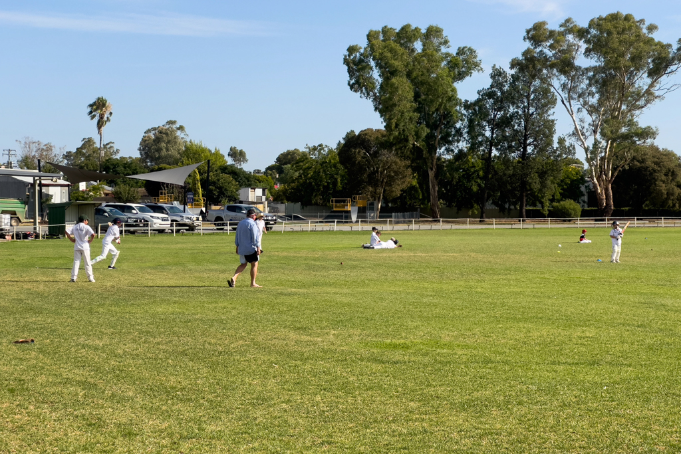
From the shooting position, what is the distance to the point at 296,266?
2098 cm

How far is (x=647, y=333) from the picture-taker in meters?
9.53

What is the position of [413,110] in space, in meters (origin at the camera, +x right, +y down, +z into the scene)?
(7.49, -11.93, 69.88)

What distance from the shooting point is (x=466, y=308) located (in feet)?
39.4

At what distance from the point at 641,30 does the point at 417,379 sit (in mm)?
67198

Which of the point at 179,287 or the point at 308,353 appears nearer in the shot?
the point at 308,353

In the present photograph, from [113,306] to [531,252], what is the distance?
1883 centimetres

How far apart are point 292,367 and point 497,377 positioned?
7.37 feet

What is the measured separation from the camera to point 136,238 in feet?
123

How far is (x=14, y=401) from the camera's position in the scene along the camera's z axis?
20.8 ft

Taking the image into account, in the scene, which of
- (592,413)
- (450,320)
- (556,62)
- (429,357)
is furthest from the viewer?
(556,62)

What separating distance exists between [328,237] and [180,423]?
35895 millimetres

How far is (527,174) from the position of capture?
72500 millimetres

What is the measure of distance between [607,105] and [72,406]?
6945cm

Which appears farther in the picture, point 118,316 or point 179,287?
point 179,287

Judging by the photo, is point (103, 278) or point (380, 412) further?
point (103, 278)

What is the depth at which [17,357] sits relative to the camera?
26.4ft

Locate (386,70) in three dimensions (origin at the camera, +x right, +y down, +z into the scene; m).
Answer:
(4.59, -15.76, 69.12)

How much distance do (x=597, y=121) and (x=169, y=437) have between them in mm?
69515

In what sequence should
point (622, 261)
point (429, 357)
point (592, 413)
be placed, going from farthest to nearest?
point (622, 261) → point (429, 357) → point (592, 413)

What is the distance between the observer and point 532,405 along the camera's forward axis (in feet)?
20.4

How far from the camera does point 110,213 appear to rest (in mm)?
44656

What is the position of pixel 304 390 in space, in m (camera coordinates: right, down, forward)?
(-0.36, 1.61, 6.75)
